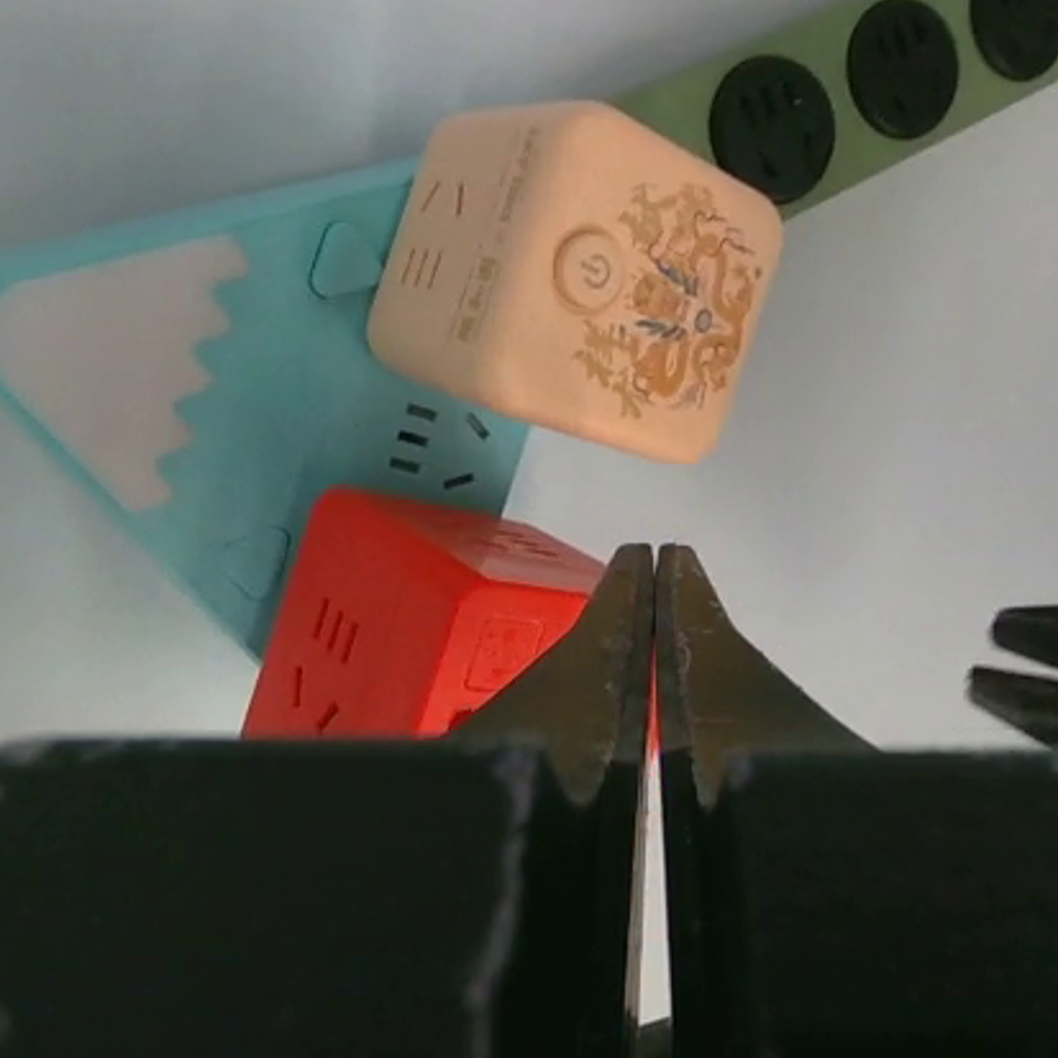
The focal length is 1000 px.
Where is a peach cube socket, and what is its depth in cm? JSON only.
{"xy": [580, 270], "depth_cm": 16.5}
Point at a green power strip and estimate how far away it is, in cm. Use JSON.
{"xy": [813, 108], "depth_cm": 25.6}
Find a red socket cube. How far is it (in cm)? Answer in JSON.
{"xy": [418, 608], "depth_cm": 17.1}
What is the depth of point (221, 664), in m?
0.242
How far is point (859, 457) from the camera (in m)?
0.316
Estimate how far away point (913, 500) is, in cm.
32.8
